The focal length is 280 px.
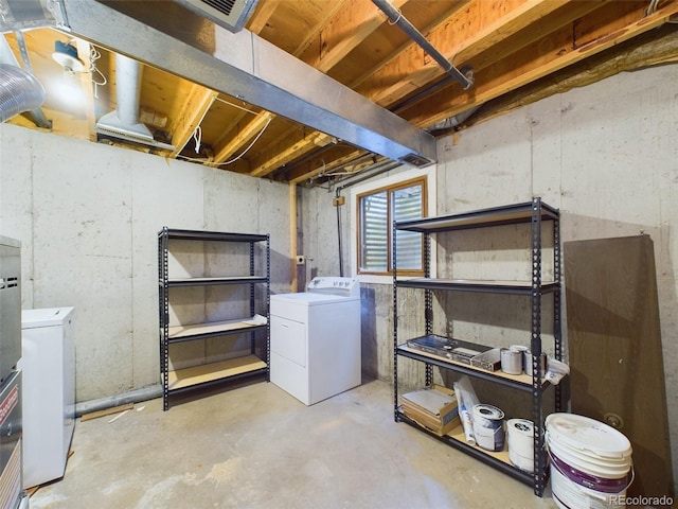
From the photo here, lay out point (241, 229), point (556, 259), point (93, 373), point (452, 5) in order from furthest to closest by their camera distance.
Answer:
point (241, 229) > point (93, 373) > point (556, 259) > point (452, 5)

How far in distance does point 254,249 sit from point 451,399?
2.57 metres

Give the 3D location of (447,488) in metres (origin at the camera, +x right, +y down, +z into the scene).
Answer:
(0.60, 1.30, 1.56)

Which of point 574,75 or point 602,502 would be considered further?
point 574,75

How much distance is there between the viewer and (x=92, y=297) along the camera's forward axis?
2.49 meters

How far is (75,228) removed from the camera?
2.42 m

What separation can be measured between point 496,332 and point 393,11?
2.09m

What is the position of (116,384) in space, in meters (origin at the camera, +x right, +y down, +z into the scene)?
(-2.04, 1.19, 2.57)

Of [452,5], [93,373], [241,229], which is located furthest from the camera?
[241,229]

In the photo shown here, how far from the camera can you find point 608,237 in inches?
65.3

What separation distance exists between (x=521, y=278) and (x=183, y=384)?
294cm

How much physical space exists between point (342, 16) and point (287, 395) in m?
2.91

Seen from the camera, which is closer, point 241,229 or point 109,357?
point 109,357

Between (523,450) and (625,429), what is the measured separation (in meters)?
0.51

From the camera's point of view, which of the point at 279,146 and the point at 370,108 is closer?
the point at 370,108

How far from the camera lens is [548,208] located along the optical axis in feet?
5.42

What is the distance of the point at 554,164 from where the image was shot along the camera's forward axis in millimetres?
1861

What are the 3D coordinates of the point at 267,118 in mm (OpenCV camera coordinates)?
(-540, -1028, 2119)

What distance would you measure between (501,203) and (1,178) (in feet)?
12.6

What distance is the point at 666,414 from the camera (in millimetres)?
1438

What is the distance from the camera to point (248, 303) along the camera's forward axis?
11.1ft

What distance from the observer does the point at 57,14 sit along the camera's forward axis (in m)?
1.03

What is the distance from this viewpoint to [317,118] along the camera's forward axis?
174 centimetres
